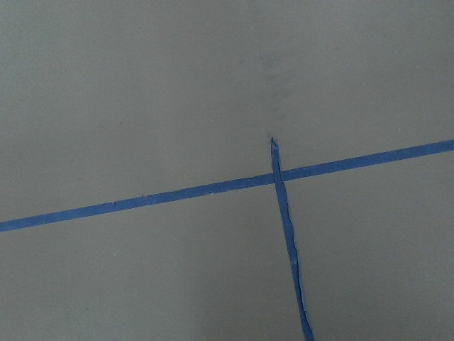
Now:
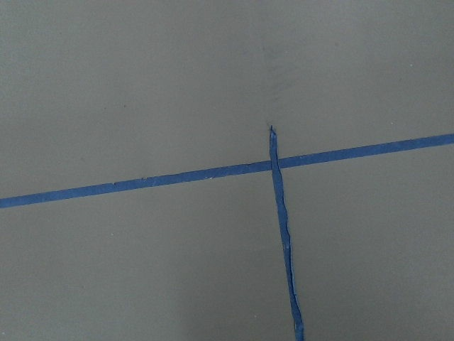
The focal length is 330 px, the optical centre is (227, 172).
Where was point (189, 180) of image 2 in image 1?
[189, 197]
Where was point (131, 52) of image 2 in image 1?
[126, 67]
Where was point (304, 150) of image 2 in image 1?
[308, 161]
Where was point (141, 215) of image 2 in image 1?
[143, 234]
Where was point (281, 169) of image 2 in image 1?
[285, 182]
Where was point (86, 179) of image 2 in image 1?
[85, 199]
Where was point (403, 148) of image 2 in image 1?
[412, 155]
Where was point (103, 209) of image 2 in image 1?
[104, 230]
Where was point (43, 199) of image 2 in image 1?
[44, 222]
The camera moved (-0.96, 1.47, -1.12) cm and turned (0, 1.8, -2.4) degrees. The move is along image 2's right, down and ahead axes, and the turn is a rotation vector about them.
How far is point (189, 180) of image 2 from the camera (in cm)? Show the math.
In image 1: (189, 197)
Lens distortion: small
With the camera's turn undone = (189, 197) rotated by (0, -1.8, 2.4) degrees = (177, 195)
Parallax in y = 195 - 180 = 15 px
Pixels from centre = 195 - 172 = 23 px
Depth = (focal length * move down - pixels from centre * move ahead) / parallax = (330 * 1.47 - 23 * (-1.12)) / 15 = (485.1 - (-25.76)) / 15 = 510.86 / 15 = 34.1 cm
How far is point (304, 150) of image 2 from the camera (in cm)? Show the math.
In image 1: (308, 161)
Lens distortion: small
With the camera's turn undone = (308, 161) rotated by (0, -1.8, 2.4) degrees = (297, 164)
Parallax in y = 164 - 150 = 14 px
Pixels from centre = 164 - 172 = -8 px
Depth = (focal length * move down - pixels from centre * move ahead) / parallax = (330 * 1.47 - (-8) * (-1.12)) / 14 = (485.1 - 8.96) / 14 = 476.14 / 14 = 34.0 cm
